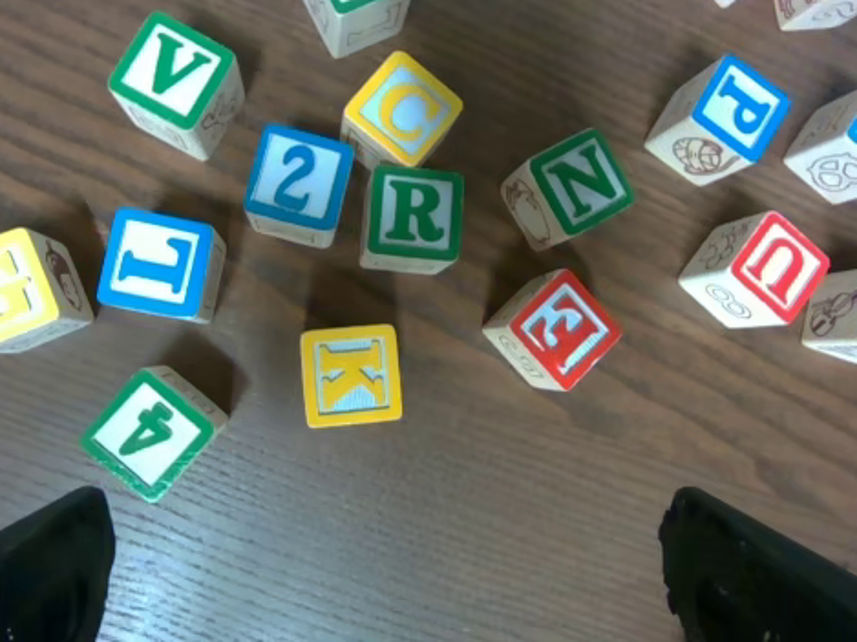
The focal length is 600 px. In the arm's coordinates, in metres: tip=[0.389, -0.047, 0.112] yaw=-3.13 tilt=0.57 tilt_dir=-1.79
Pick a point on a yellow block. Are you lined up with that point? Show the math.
Yellow block: at (351, 377)
Where the gripper would land: (331, 438)
Error right in the picture ≈ 0.003 m
Error up in the picture ≈ 0.023 m
Picture right, in the arm's axes = (cos(yaw), sin(yaw)) = (cos(-3.13), sin(-3.13)) = (-1.000, -0.012)
Picture up, in the arm's axes = (-sin(yaw), cos(yaw)) = (0.012, -1.000)
Move = error right × picture right + error up × picture up = 0.003 × (-1.000, -0.012) + 0.023 × (0.012, -1.000) = (-0.003, -0.023) m
New position = tip + move = (0.389, -0.047) + (-0.003, -0.023) = (0.386, -0.070) m
Length of the move = √((-0.003)² + (-0.023)²) = 0.023 m
Lined up (within 0.02 m)? 0.023 ≥ 0.02, so no
